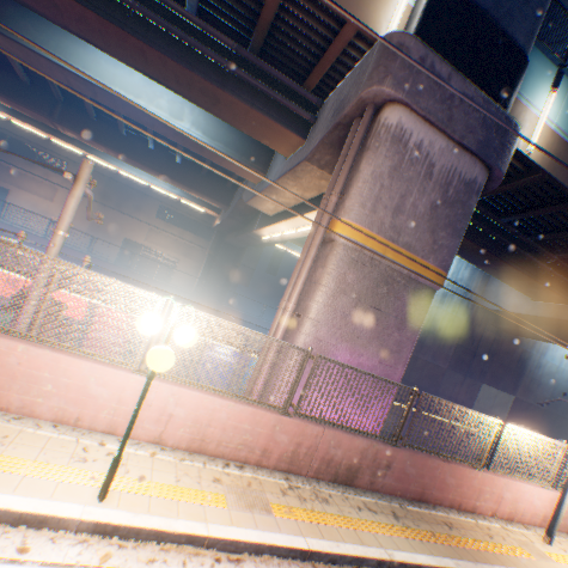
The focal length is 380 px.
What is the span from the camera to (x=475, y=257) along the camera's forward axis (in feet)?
52.2

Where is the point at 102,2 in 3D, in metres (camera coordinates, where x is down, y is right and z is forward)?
(-6.95, -4.46, 10.86)

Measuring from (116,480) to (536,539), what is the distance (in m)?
9.10

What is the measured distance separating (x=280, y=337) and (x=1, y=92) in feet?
83.8

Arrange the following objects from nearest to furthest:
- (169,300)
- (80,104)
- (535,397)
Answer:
(169,300)
(535,397)
(80,104)

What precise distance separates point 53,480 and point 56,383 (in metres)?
1.57

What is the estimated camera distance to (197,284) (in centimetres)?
3816

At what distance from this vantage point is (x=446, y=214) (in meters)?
9.12

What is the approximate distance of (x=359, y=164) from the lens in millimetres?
8771

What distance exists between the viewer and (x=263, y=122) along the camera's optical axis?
12.5 metres

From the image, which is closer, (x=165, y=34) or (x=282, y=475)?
(x=282, y=475)

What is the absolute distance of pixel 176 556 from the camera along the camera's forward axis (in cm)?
409

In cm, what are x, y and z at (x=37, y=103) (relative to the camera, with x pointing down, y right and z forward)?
(-1038, -1426, 2522)

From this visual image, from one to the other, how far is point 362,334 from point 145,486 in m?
5.50

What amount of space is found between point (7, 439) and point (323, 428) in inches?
181

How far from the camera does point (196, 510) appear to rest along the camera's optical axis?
187 inches

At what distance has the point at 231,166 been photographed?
18514mm

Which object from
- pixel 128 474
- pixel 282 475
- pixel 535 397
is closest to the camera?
pixel 128 474

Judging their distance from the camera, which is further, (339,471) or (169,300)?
(339,471)

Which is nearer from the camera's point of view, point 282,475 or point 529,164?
point 282,475

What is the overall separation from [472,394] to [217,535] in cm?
2146

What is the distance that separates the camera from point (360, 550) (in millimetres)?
5018

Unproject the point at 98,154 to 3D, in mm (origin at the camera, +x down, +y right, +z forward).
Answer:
(-9352, -13553, 31106)
